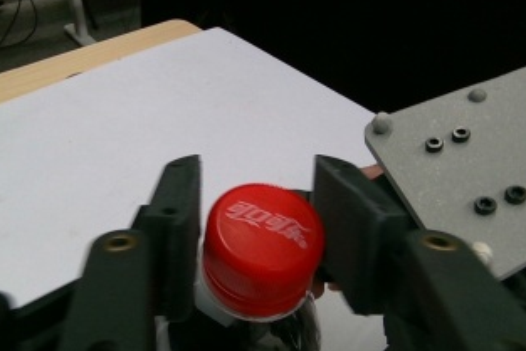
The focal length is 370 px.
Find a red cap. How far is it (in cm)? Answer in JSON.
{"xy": [263, 252], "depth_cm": 8.9}
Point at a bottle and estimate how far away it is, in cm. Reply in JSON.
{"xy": [263, 308], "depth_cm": 9.1}
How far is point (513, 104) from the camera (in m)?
0.097
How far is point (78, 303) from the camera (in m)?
0.057
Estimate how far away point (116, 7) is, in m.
1.976
